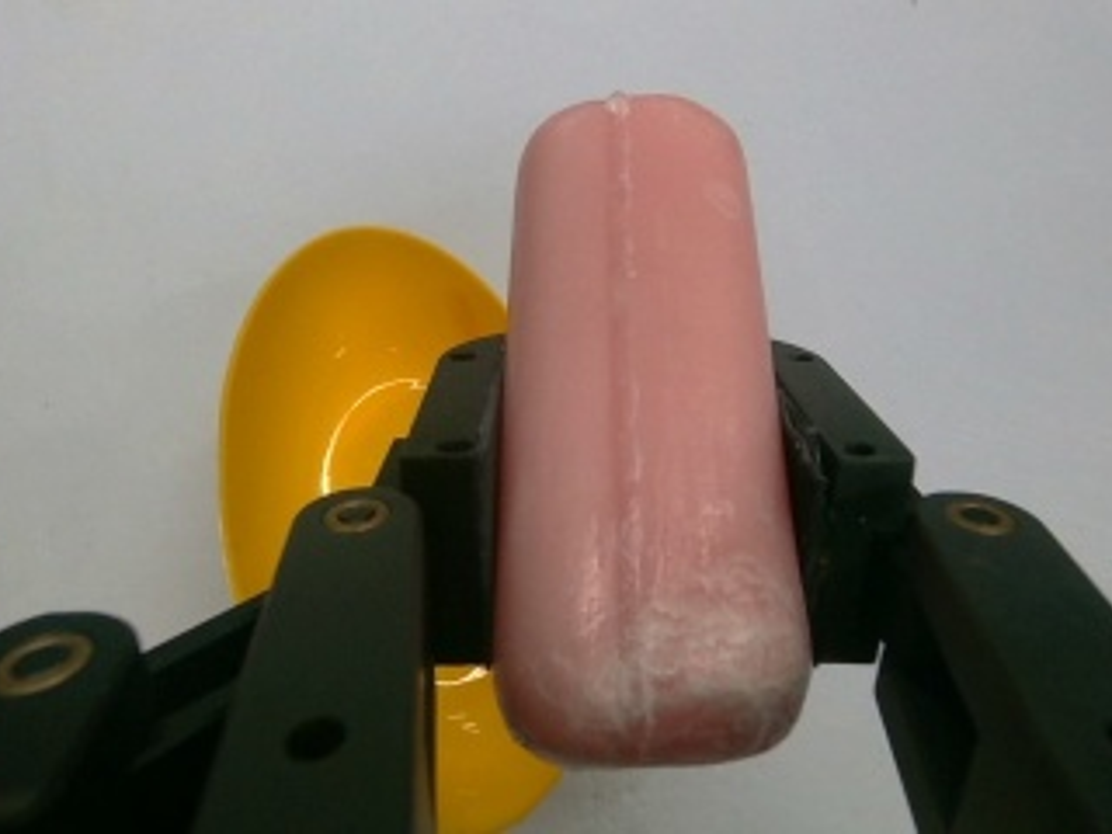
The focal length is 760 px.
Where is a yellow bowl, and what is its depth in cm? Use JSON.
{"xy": [370, 304], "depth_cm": 17.9}
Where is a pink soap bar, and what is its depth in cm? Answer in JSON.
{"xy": [651, 613], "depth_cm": 7.4}
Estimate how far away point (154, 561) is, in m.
0.192
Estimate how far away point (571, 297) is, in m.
0.090
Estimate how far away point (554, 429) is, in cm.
8.5
